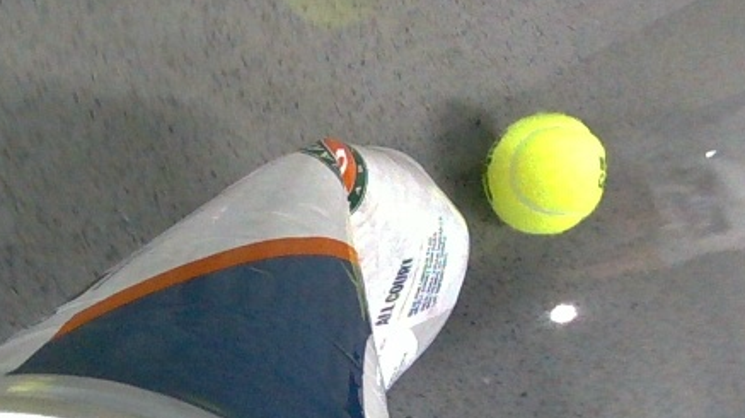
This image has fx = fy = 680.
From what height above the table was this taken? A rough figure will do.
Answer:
25 centimeters.
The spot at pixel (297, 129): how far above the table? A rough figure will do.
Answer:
0 centimeters.
